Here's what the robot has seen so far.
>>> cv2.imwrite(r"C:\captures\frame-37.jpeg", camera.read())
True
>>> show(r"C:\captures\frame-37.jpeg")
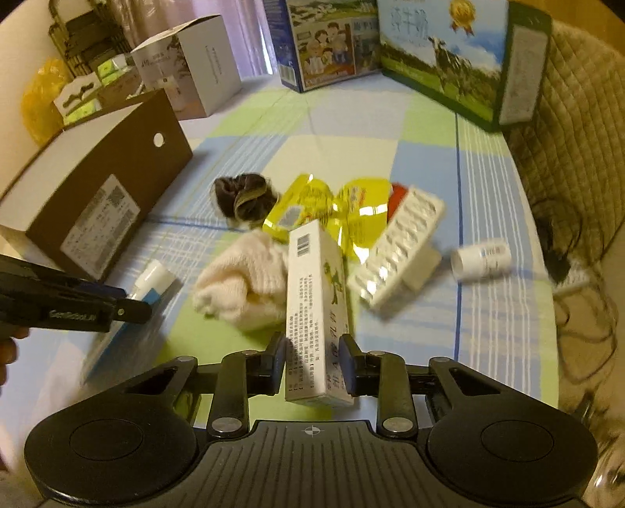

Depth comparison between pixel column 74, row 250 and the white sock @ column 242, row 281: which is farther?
Pixel column 74, row 250
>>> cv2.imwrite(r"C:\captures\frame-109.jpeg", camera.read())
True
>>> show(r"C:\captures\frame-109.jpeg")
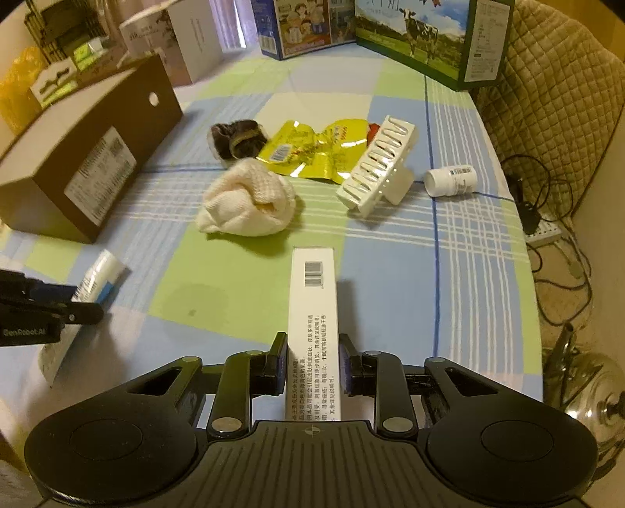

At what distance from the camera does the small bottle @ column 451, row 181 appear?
~229 mm
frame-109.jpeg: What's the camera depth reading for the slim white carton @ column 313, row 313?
~139 mm
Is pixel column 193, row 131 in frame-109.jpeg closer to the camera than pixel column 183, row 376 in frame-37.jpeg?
Nope
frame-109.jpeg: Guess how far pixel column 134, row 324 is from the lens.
~211 mm
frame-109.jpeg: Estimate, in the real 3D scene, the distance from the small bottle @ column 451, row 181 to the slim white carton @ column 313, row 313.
~182 mm
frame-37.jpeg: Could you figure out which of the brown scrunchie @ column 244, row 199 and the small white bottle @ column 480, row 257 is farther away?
The brown scrunchie
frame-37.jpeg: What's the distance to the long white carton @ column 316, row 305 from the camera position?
~147 mm
